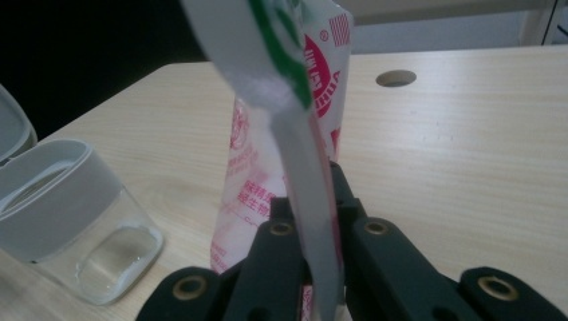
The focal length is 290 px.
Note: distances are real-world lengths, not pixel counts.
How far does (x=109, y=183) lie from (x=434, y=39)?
7.257ft

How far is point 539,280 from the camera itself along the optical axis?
0.540 feet

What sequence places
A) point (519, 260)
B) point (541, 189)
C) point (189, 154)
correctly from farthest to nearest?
point (189, 154) → point (541, 189) → point (519, 260)

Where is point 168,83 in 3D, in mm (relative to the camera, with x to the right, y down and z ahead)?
(-228, -152, 573)

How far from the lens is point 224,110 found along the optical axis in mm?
427

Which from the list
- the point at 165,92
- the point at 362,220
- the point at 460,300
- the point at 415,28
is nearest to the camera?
the point at 460,300

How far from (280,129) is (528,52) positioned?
43.2 centimetres

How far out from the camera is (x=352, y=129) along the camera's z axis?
12.47 inches

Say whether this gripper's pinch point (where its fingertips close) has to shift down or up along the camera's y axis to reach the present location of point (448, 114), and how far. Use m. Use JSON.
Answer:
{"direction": "up", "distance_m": 0.054}

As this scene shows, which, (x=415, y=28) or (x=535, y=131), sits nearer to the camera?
(x=535, y=131)

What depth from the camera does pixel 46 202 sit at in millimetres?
167

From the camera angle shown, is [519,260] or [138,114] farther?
[138,114]

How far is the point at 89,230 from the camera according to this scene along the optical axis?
19.0cm

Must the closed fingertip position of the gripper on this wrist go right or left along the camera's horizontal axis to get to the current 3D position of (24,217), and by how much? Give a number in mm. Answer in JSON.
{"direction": "left", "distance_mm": 153}

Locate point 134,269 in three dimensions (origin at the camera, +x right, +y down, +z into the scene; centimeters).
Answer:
(-12.2, 9.0, 23.8)

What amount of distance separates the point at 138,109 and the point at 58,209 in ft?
1.241

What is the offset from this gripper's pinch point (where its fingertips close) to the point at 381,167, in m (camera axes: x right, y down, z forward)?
(0.079, 0.000, 0.149)

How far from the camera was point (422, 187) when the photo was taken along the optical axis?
0.233 metres

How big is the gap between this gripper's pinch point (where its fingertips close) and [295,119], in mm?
53

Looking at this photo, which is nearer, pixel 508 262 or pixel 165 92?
pixel 508 262

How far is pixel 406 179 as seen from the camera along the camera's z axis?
243 mm

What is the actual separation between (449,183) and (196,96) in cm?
40.1

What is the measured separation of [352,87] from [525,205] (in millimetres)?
240

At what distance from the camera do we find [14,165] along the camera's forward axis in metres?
0.205

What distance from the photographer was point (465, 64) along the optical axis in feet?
1.196

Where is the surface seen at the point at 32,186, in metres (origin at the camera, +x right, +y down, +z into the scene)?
(-0.182, 0.019, 0.210)

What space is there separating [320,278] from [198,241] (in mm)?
201
